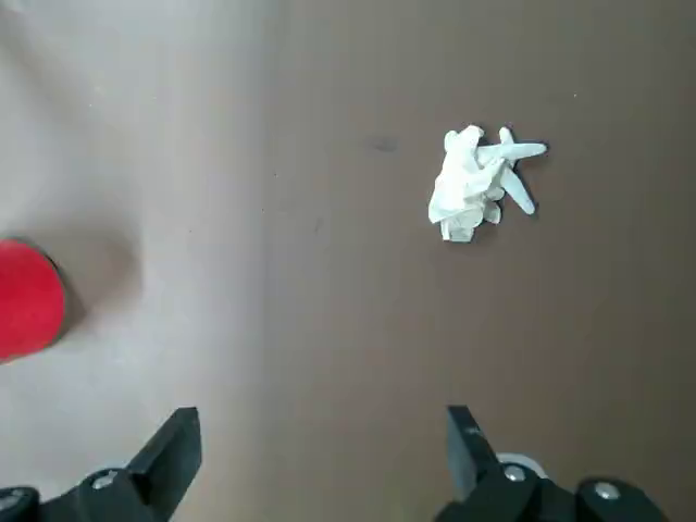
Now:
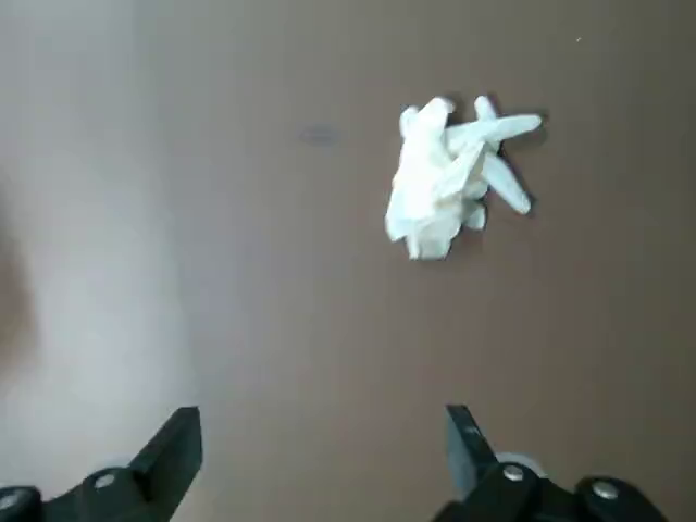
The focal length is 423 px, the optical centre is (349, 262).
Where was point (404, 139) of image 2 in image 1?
[446, 152]
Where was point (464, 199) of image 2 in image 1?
[487, 199]
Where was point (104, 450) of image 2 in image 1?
[181, 378]
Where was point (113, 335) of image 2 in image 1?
[205, 283]
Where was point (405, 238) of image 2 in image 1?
[440, 223]
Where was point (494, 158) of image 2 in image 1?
[510, 171]
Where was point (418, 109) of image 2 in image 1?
[457, 132]
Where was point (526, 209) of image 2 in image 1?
[531, 211]
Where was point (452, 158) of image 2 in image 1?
[480, 168]
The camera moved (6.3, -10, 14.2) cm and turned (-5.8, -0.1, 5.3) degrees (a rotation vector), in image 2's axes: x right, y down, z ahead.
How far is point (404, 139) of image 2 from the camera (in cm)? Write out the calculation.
In image 1: (446, 152)
Lens distortion: small
Corrected for the turn = (446, 152) rotated by (5.8, 0.1, -5.3) degrees = (437, 96)
Shift in y = 96 − 139 = -43 px
Pixels from centre = 96 − 262 = -166 px
Depth = (focal length × move down − pixels from centre × move ahead) ÷ shift = (423 × (-10) − (-166) × 14.2) ÷ (-43) = (-4230 − (-2357.2)) ÷ (-43) = -1872.8 ÷ (-43) = 43.6 cm
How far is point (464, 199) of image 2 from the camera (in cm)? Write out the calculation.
In image 1: (487, 199)
Lens distortion: small
Corrected for the turn = (487, 199) rotated by (5.8, 0.1, -5.3) degrees = (482, 141)
Shift in y = 141 − 199 = -58 px
Pixels from centre = 141 − 262 = -121 px
Depth = (focal length × move down − pixels from centre × move ahead) ÷ shift = (423 × (-10) − (-121) × 14.2) ÷ (-58) = (-4230 − (-1718.2)) ÷ (-58) = -2511.8 ÷ (-58) = 43.3 cm
